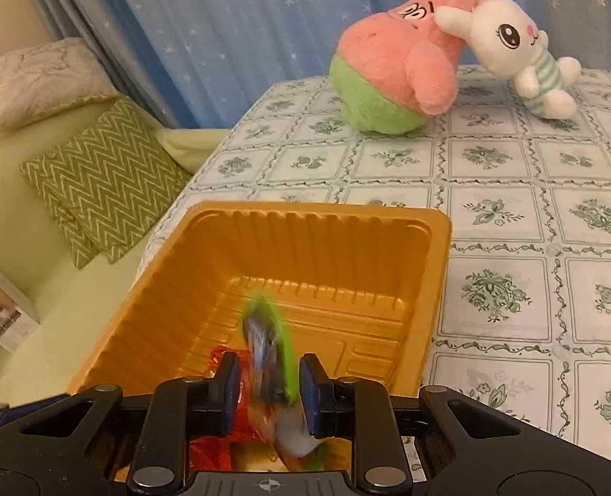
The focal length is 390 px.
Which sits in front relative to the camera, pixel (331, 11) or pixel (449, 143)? Pixel (449, 143) is closest.
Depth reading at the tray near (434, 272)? Roughly 22.1 centimetres.
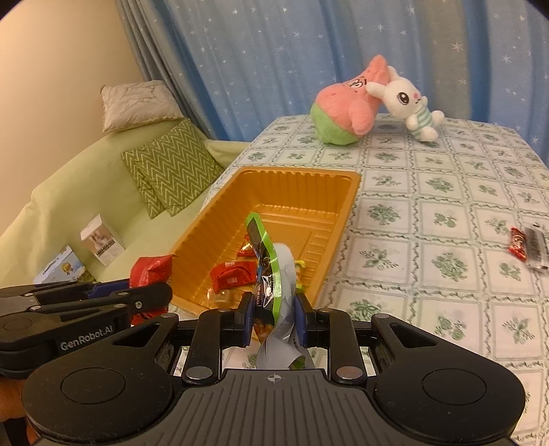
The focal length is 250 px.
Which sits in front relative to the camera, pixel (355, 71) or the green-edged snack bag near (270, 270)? The green-edged snack bag near (270, 270) is closest.
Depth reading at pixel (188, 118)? Roughly 129.4 centimetres.
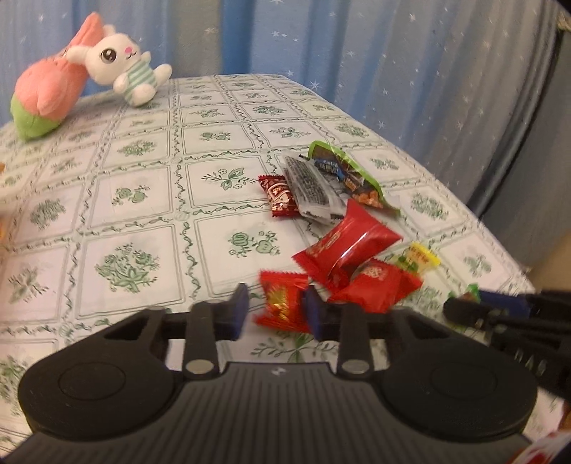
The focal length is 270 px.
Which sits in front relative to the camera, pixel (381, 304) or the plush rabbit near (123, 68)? Pixel (381, 304) is closest.
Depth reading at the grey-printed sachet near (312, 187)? Roughly 22.2 centimetres.
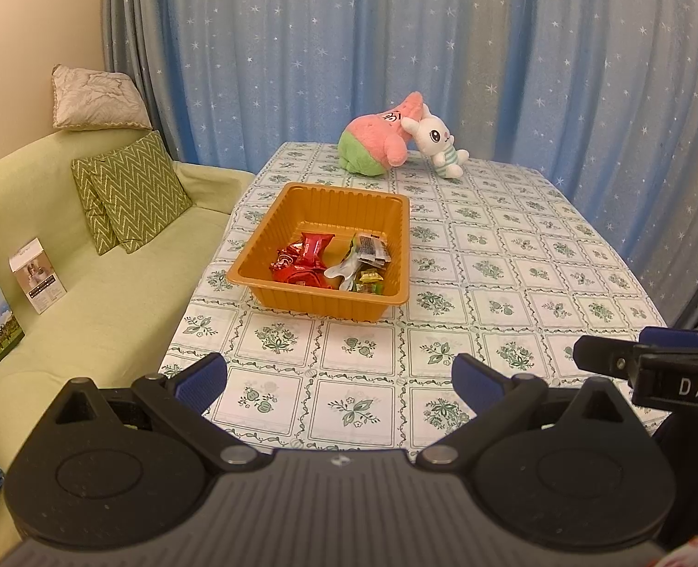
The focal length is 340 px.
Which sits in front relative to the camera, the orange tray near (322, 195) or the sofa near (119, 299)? The orange tray is closest.
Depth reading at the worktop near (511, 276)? Roughly 52.5 centimetres.
